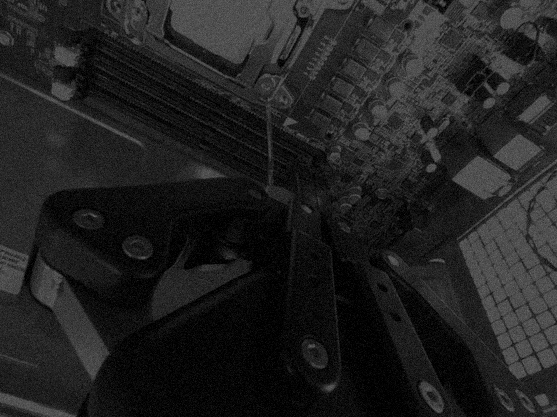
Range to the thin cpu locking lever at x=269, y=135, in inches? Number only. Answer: 7.7
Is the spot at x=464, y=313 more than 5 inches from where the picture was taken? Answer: yes
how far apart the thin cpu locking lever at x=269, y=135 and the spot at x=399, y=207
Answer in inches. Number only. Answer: 3.8
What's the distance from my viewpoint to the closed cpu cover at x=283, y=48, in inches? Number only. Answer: 6.5
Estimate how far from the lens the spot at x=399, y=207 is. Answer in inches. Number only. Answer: 8.7
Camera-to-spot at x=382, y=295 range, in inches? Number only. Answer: 3.5
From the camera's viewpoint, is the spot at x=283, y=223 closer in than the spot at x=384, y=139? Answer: yes
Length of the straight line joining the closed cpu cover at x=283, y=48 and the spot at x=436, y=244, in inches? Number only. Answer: 5.4
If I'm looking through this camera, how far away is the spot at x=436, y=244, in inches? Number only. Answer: 7.8
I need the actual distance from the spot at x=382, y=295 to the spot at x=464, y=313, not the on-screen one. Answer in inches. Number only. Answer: 3.9
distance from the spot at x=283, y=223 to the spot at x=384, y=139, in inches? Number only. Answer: 4.4
